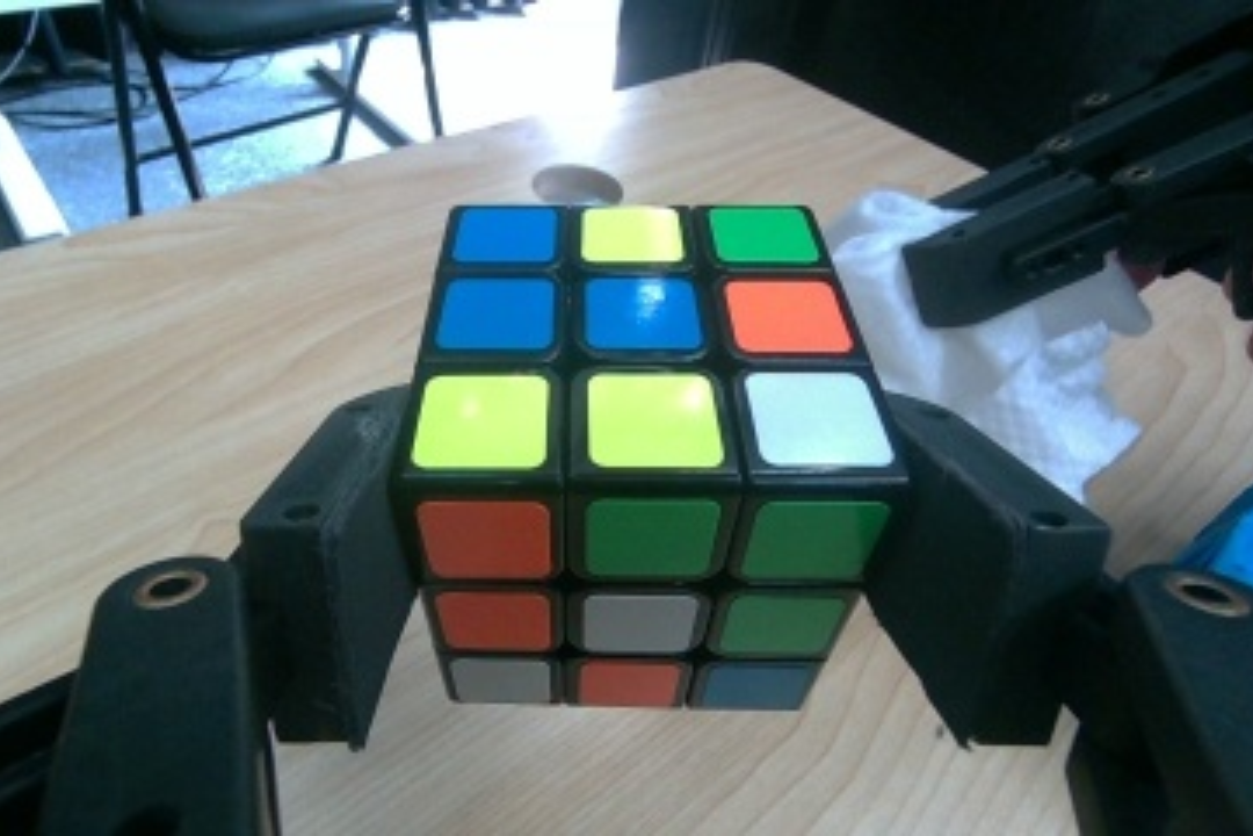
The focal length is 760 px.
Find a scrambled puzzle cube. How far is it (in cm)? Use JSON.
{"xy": [649, 433], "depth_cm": 7.6}
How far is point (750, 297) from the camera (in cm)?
9.2
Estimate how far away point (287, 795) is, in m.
0.188
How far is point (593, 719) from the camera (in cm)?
21.0
